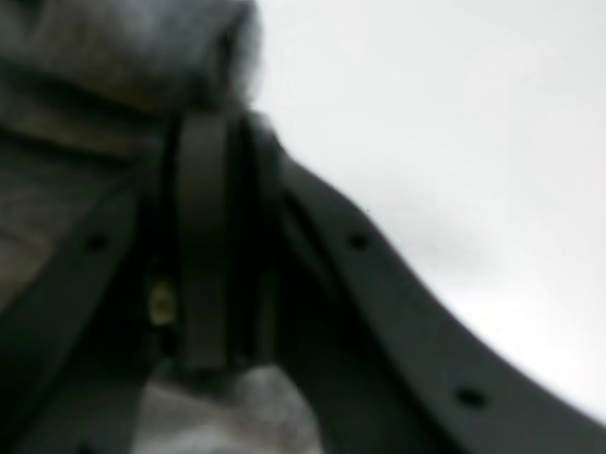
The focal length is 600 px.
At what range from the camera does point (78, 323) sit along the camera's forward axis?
0.221ft

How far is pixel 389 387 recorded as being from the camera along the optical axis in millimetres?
68

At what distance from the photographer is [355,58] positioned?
0.486 feet

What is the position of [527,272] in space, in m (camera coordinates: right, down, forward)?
(0.055, 0.011, 0.157)

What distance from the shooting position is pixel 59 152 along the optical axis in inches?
4.69

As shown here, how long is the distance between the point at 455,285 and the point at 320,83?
0.199ft

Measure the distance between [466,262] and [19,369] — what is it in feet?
0.39

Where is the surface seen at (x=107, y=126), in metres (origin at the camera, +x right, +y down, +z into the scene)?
(-0.041, -0.021, 0.119)

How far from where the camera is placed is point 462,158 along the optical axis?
152 millimetres

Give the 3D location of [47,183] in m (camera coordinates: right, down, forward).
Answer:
(-0.054, -0.009, 0.120)

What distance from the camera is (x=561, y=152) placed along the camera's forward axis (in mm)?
156

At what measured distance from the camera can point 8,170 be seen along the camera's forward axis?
0.12 metres

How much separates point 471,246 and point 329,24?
6.5 centimetres

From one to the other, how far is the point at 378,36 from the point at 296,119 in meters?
0.03

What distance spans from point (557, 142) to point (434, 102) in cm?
3.3

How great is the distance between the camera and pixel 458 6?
0.492ft

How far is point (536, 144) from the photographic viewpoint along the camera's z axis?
0.509 ft
